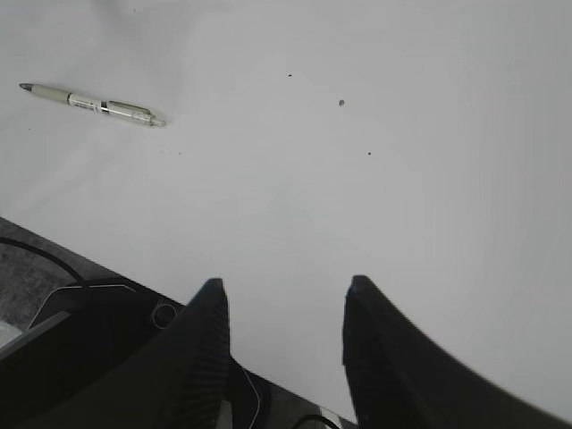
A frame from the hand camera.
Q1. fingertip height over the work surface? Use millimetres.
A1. Approximately 273mm

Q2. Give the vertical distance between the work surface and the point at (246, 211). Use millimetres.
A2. Approximately 0mm

